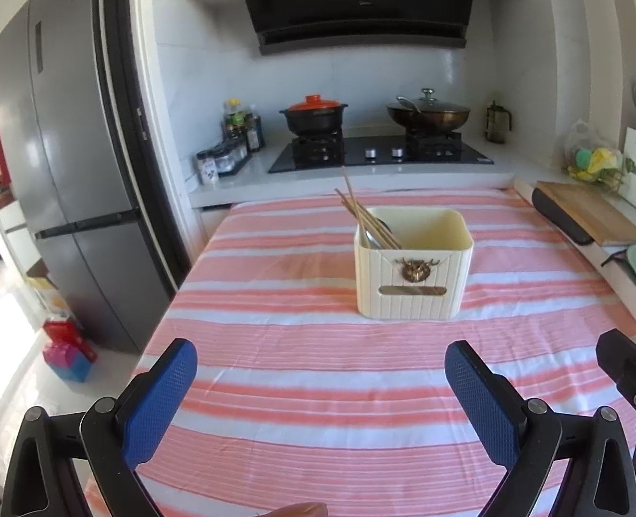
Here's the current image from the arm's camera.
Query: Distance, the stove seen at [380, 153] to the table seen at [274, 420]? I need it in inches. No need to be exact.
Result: 35 in
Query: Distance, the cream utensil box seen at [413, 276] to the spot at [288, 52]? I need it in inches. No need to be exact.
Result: 47 in
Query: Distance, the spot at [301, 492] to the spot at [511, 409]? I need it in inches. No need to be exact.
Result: 11 in
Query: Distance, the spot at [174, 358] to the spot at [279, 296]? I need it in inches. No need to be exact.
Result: 16 in
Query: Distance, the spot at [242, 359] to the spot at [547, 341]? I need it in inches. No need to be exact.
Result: 18 in
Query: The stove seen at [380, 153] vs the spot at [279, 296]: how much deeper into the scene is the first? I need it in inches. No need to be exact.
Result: 18 in
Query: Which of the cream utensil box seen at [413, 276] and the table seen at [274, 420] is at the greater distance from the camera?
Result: the cream utensil box
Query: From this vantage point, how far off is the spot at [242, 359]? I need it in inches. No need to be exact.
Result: 16 in
